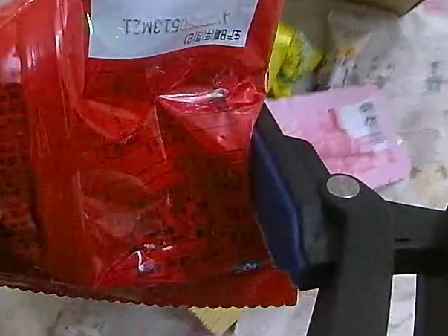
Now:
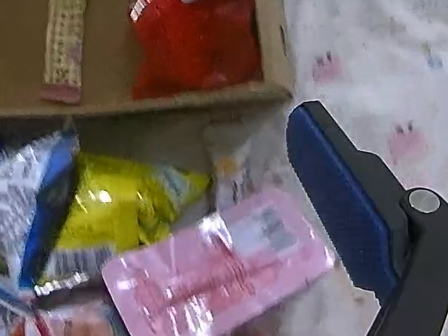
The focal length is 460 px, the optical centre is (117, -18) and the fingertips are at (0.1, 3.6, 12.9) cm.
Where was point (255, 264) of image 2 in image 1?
[359, 148]
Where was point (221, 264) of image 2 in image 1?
[333, 137]
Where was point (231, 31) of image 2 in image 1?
out of view
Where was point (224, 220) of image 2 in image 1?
[334, 99]
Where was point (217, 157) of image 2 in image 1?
[340, 40]
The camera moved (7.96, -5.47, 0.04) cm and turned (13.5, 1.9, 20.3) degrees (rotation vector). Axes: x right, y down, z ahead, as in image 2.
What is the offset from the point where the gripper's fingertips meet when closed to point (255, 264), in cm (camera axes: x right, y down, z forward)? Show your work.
Same point in image 1: (359, 148)
Lens distortion: too large to triangulate
Estimated depth ≈ 18.7 cm
Right of the camera ≈ 6.8 cm
Down from the camera ≈ 13.8 cm
Offset = (right, down, depth) − fingertips = (6.8, 13.8, 18.7) − (0.1, 3.6, 12.9) = (6.7, 10.2, 5.8) cm
Is that point where the fingertips would close? no
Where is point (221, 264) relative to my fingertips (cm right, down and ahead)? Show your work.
Same point in image 1: (333, 137)
Lens distortion: too large to triangulate
Estimated depth ≈ 18.8 cm
Right of the camera ≈ 5.1 cm
Down from the camera ≈ 13.7 cm
Offset = (right, down, depth) − fingertips = (5.1, 13.7, 18.8) − (0.1, 3.6, 12.9) = (5.0, 10.1, 5.9) cm
Is that point where the fingertips would close? no
